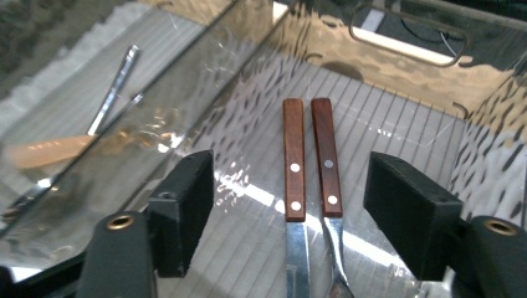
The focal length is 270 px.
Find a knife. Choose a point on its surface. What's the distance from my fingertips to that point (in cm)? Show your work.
Where the fingertips would meet: at (284, 169), depth ≈ 11.2 cm
Knife: at (297, 268), depth ≈ 16.9 cm
Forward = object depth - fingertip depth = 16.9 - 11.2 = 5.7 cm
Right of the fingertips ≈ 1.3 cm
Down from the fingertips ≈ 6.7 cm
Straight-line distance = √(forward² + right² + down²) = √(5.7² + 1.3² + 6.7²) = 8.9 cm
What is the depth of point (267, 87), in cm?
20.7
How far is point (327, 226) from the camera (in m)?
0.182
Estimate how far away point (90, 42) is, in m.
0.262
